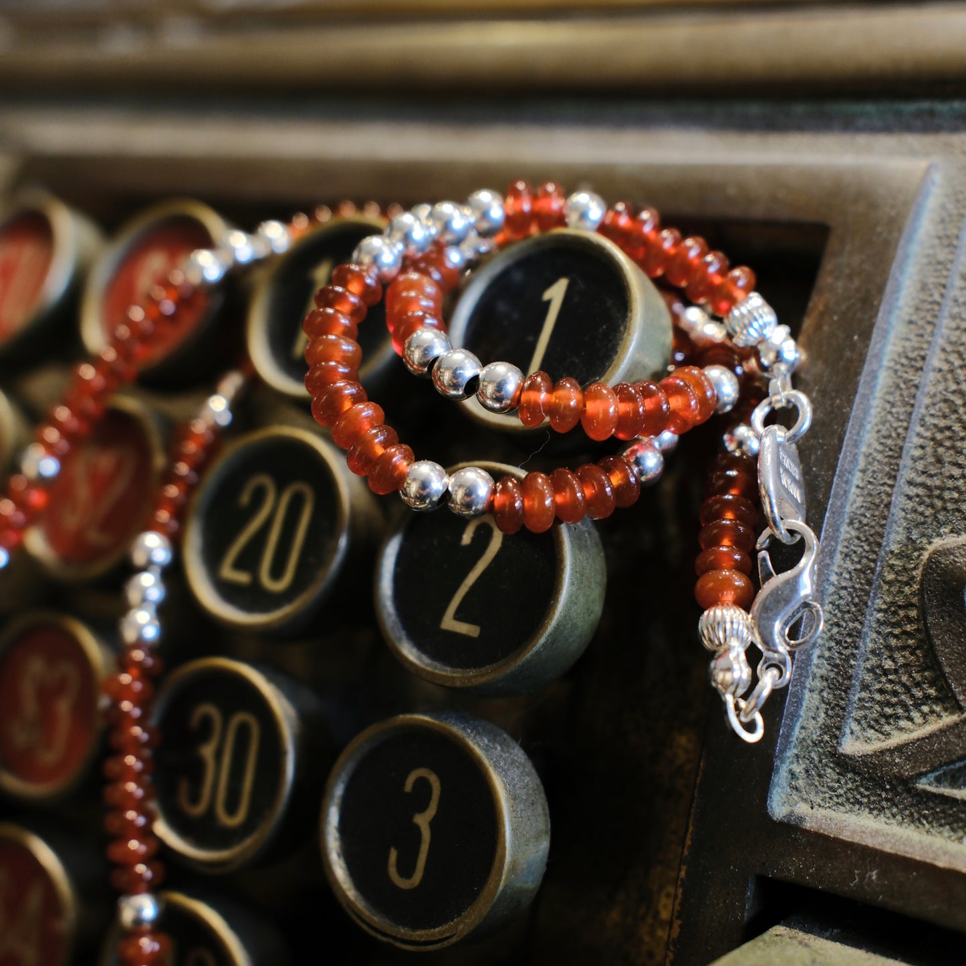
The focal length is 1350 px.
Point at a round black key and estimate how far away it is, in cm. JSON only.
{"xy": [488, 598], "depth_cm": 13.8}
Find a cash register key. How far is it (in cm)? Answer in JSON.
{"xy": [434, 829], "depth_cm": 13.4}
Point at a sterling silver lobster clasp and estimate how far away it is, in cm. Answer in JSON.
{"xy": [787, 596], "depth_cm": 12.5}
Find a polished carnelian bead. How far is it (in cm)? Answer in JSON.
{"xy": [508, 505], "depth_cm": 13.4}
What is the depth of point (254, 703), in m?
0.15
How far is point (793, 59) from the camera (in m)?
0.15
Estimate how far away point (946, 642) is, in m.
0.12
